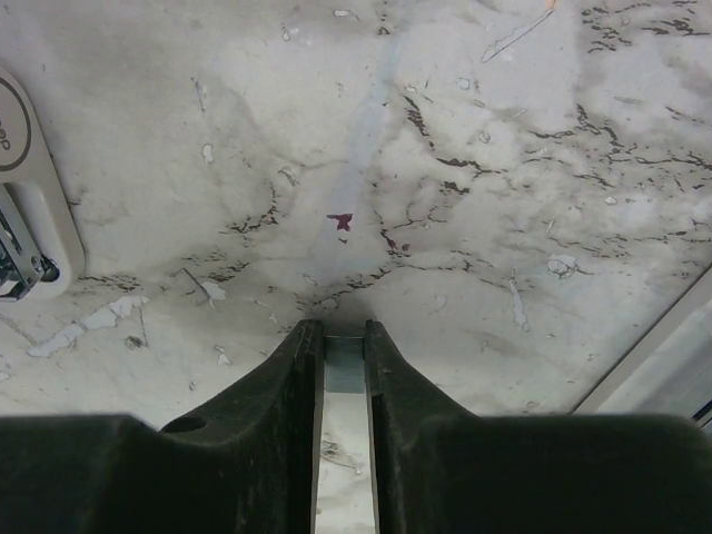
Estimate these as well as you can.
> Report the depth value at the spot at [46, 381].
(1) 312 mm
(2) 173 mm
2
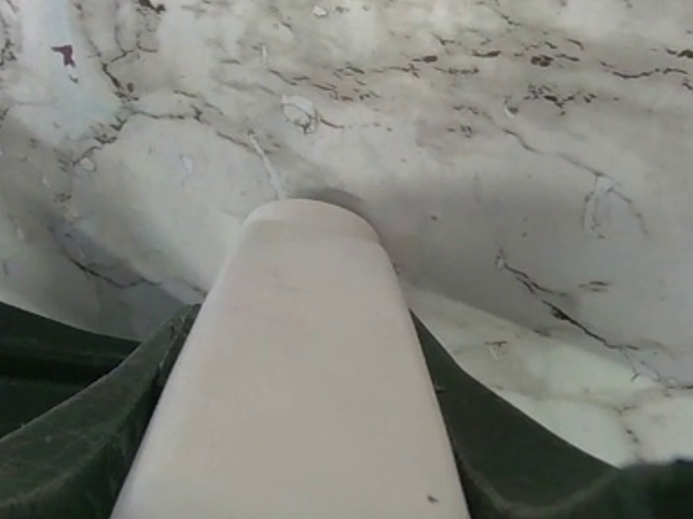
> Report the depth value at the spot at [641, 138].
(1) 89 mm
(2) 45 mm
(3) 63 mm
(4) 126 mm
4
